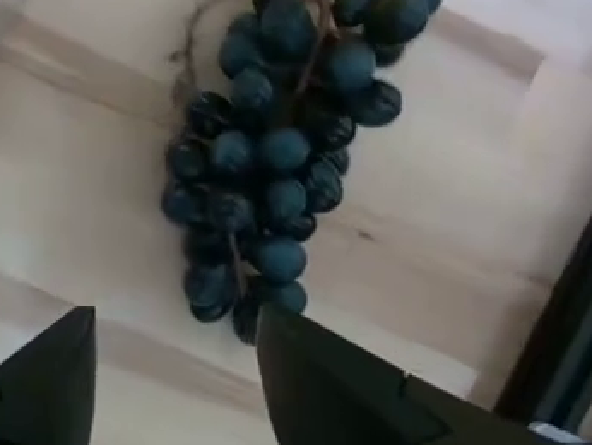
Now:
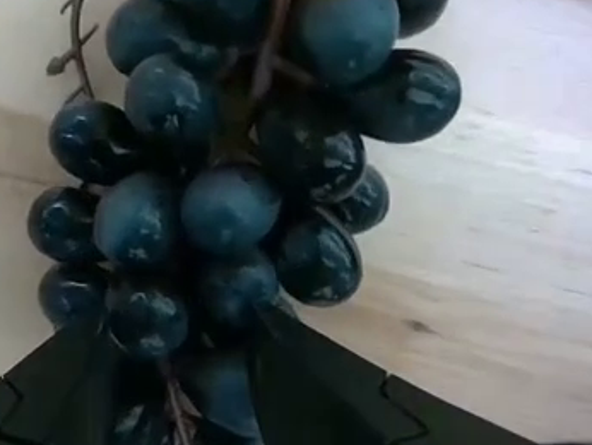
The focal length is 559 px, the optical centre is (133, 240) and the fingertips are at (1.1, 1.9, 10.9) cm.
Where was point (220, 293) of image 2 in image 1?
[277, 201]
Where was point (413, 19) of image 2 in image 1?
[382, 59]
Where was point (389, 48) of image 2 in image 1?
[370, 78]
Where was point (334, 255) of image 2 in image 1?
[330, 186]
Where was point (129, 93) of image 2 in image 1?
[234, 89]
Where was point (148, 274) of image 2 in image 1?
[234, 187]
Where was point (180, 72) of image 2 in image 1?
[263, 79]
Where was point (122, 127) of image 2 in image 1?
[224, 106]
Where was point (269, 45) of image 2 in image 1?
[308, 68]
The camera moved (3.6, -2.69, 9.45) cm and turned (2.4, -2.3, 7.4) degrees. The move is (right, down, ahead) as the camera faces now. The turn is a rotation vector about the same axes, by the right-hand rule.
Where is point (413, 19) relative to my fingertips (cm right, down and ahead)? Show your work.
In image 1: (382, 59)
Lens distortion: small
Corrected for the turn = (382, 59) rotated by (-2.4, 2.3, -7.4) degrees = (381, 50)
Shift in x = 381 − 413 = -32 px
Pixels from centre = 381 − 133 = 248 px
Depth = (focal length × move right − pixels from centre × move ahead) ÷ shift = (559 × 3.6 − 248 × 9.45) ÷ (-32) = (2012.4 − 2343.6) ÷ (-32) = -331.2 ÷ (-32) = 10.3 cm
Right of the camera = (x − centre x) × depth ÷ focal length = (413 − 133) × 10.3 ÷ 559 = 5.2 cm
Down from the camera = (y − centre y) × depth ÷ focal length = (19 − 240) × 10.3 ÷ 559 = -4.1 cm
From the fingertips = (right, down, depth) − fingertips = (5.2, -4.1, 10.3) − (1.1, 1.9, 10.9) = (4.1, -6.0, -0.6) cm
Between the fingers? no
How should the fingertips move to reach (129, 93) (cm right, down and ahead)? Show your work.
In image 1: (234, 89)
Lens distortion: small
Corrected for the turn = (234, 89) rotated by (-2.4, 2.3, -7.4) degrees = (237, 100)
Shift in x = 237 − 129 = 108 px
Pixels from centre = 237 − 133 = 104 px
Depth = (focal length × move right − pixels from centre × move ahead) ÷ shift = (559 × 3.6 − 104 × 9.45) ÷ 108 = (2012.4 − 982.8) ÷ 108 = 1029.6 ÷ 108 = 9.5 cm
Right of the camera = (x − centre x) × depth ÷ focal length = (129 − 133) × 9.5 ÷ 559 = -0.1 cm
Down from the camera = (y − centre y) × depth ÷ focal length = (93 − 240) × 9.5 ÷ 559 = -2.5 cm
From the fingertips = (right, down, depth) − fingertips = (-0.1, -2.5, 9.5) − (1.1, 1.9, 10.9) = (-1.2, -4.4, -1.4) cm
Between the fingers? no
